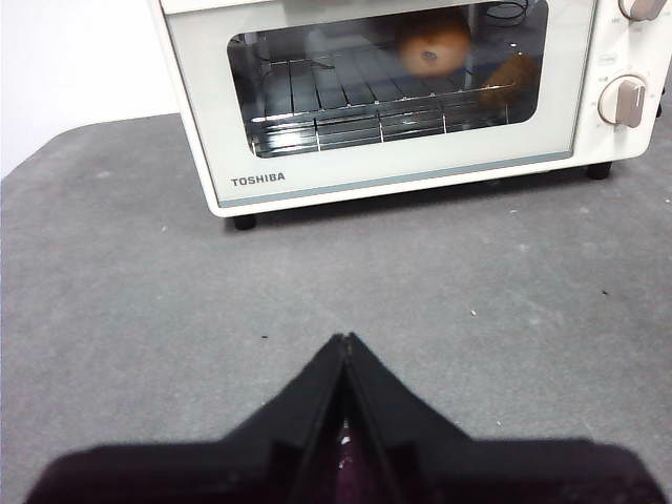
Operator: Compute the depth of the spot at (x=159, y=28) in camera coordinates. Give it in cm. A rough figure will do. Number only.
Robot: 31
Operator: Does the spot at (x=144, y=105) appear deeper in the image than the grey table at (x=159, y=305)?
Robot: yes
Operator: Is the spot at (x=18, y=484) in front of the spot at (x=622, y=133), as seen from the camera?
Robot: yes
